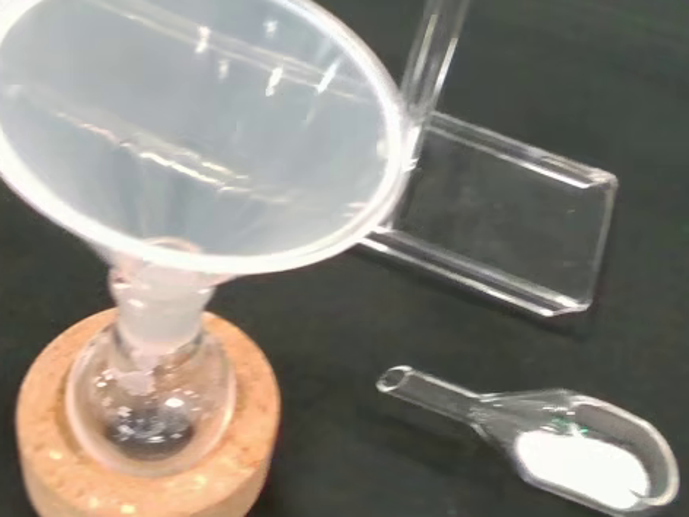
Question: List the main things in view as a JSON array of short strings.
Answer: ["plastic funnel", "round-bottom glass flask", "cork ring", "glass scoop", "white powder", "clear rectangular piece with raised edges"]

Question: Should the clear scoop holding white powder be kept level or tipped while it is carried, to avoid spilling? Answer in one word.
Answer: Level

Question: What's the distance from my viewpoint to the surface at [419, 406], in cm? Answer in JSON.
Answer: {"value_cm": 32.8}

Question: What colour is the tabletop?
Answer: Black or very dark grey

